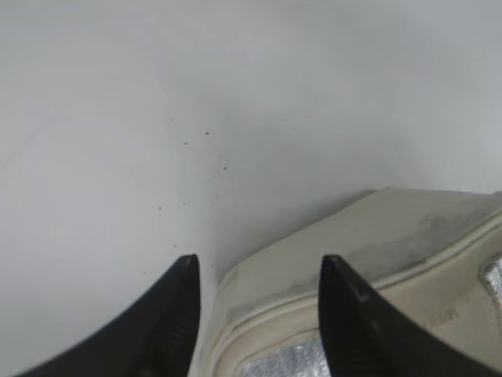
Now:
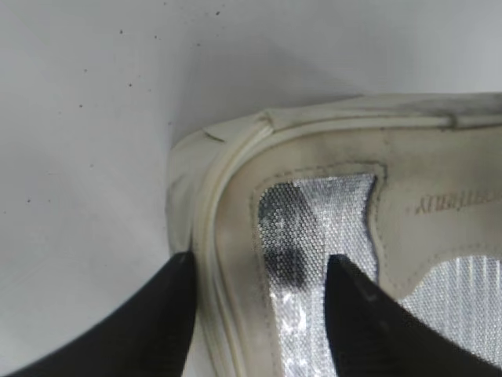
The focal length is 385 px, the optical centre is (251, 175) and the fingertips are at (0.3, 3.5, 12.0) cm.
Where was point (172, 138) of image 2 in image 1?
[217, 274]
